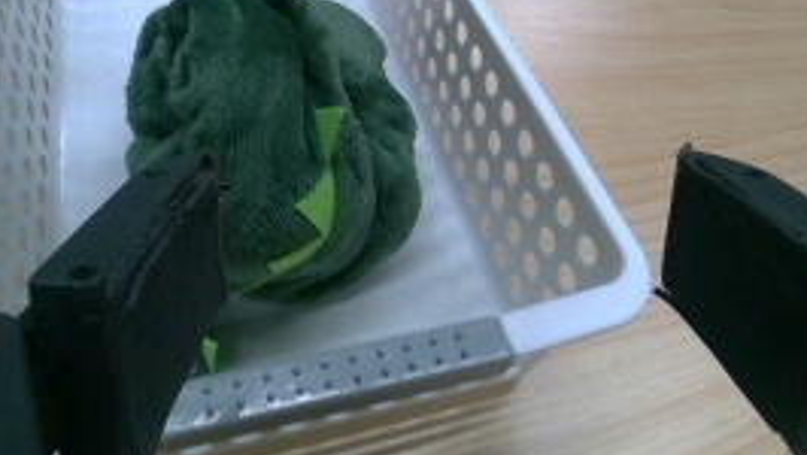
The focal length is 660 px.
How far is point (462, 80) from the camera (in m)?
0.254
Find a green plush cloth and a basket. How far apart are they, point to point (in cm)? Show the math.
Green plush cloth: pixel (256, 86), depth ≈ 17.3 cm
Basket: pixel (517, 274), depth ≈ 23.2 cm
Gap across the image ≈ 10.1 cm
Depth gap = 23.2 - 17.3 = 5.9 cm
Straight-line distance = sqrt(gap across the image^2 + depth gap^2) = sqrt(10.1^2 + 5.9^2) = 11.7 cm
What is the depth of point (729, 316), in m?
0.086
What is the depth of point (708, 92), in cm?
34.2
